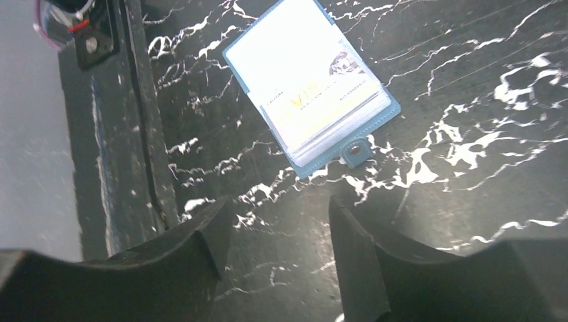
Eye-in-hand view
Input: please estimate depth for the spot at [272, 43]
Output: Depth: 10.6 in.
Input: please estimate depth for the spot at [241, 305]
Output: Depth: 10.8 in.
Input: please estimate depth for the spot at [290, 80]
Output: Depth: 10.3 in.
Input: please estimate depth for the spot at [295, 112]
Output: Depth: 9.9 in.
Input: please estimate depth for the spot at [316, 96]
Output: Depth: 9.6 in.
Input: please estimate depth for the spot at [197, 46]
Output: Depth: 12.9 in.
